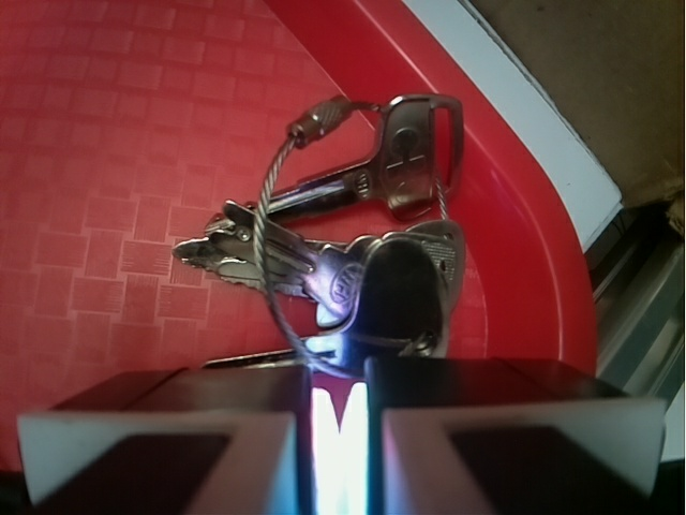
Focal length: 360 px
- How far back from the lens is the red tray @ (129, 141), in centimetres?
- About 7.5 cm.
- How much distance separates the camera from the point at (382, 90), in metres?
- 0.081 m from the camera.
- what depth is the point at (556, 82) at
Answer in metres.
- About 0.101 m.
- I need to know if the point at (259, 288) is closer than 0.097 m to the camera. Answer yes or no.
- Yes.
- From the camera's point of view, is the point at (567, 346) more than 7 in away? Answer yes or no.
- No.
